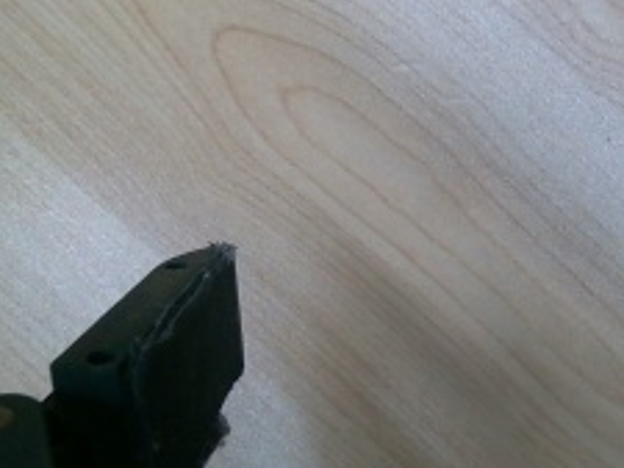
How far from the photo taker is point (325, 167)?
13.7 centimetres

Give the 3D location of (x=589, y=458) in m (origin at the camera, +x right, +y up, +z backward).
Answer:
(0.059, -0.048, -0.120)

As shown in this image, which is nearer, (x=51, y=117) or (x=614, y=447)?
(x=614, y=447)

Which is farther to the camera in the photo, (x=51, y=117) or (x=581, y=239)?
(x=51, y=117)

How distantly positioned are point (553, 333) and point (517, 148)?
0.042 m

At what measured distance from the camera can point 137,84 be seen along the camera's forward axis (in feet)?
0.482

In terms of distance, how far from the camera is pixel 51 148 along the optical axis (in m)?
0.149

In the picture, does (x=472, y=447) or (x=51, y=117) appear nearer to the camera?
(x=472, y=447)

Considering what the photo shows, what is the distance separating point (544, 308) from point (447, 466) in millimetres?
40

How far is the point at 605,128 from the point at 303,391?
89 mm

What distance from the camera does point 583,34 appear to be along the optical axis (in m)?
0.130

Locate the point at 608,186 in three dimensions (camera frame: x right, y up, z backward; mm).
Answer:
(65, 11, -125)

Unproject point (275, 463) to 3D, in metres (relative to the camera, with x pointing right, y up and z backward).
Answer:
(-0.008, -0.050, -0.132)

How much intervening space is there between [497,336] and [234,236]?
2.46 inches

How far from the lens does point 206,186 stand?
5.57 inches

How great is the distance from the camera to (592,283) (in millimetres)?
124

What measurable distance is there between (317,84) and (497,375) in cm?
7.6

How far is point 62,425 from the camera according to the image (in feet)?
0.228

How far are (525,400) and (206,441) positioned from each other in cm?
7.2

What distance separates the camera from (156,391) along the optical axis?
2.87 inches

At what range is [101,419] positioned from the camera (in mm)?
69
